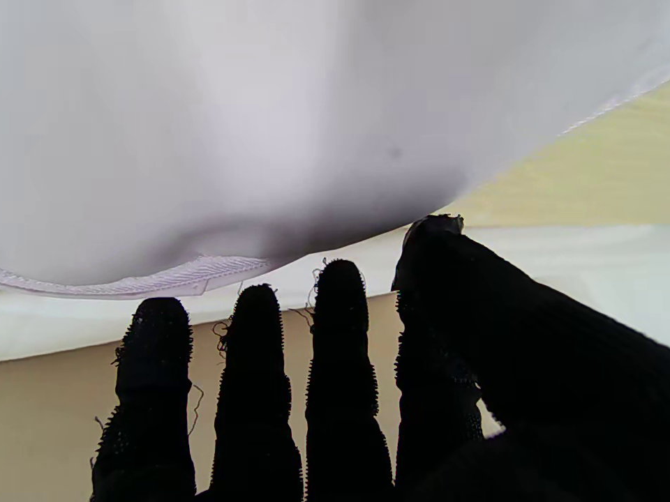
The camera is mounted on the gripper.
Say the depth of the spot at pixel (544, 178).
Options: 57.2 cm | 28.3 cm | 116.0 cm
28.3 cm
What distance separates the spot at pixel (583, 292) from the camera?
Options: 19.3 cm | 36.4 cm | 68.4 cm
36.4 cm
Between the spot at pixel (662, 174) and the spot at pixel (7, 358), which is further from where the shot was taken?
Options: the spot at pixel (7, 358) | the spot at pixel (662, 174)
the spot at pixel (662, 174)
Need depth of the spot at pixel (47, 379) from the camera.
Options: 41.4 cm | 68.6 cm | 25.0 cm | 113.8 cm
25.0 cm
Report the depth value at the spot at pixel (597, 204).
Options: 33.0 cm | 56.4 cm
33.0 cm
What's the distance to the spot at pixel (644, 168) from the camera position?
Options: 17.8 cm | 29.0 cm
29.0 cm
